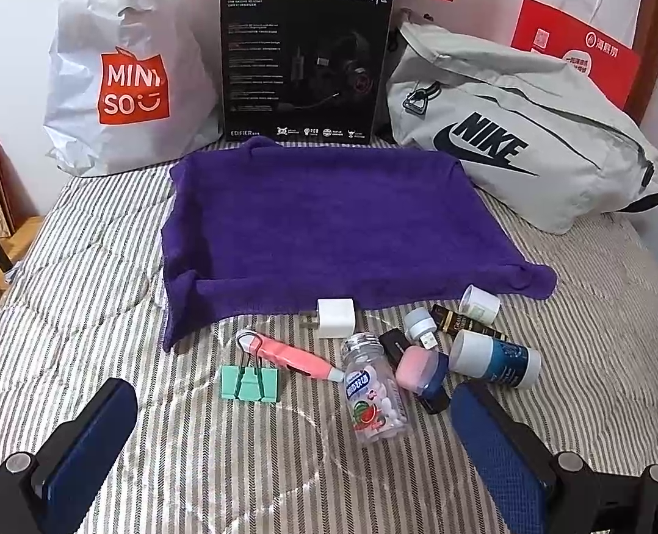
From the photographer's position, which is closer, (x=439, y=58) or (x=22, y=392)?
(x=22, y=392)

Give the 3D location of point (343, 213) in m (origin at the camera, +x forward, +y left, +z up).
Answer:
(0.414, -0.016, 0.060)

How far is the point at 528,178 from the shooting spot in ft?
1.358

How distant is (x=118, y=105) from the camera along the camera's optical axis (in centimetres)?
35.0

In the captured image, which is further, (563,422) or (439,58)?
(439,58)

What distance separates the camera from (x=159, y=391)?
0.845 feet

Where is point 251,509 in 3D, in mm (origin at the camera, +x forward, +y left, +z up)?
(207, 48, -161)

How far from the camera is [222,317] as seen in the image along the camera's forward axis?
1.001ft

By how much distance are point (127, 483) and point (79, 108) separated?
41.0cm

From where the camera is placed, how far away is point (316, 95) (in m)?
0.467

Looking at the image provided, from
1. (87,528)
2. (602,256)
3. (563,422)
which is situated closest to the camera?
(87,528)

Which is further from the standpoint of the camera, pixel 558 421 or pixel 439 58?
pixel 439 58

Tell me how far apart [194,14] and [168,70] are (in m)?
0.129

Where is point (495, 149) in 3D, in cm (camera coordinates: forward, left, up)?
(42.5, -21.3, 14.8)

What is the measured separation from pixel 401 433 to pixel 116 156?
0.446 meters

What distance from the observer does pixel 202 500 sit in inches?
8.14

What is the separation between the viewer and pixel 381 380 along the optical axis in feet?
0.817

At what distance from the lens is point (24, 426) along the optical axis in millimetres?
210

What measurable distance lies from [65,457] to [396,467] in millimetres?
231

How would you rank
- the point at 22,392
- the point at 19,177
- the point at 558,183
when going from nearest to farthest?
the point at 22,392 → the point at 558,183 → the point at 19,177

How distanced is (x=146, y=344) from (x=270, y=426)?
12.7 cm

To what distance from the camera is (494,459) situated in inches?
3.17

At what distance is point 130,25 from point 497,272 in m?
0.431
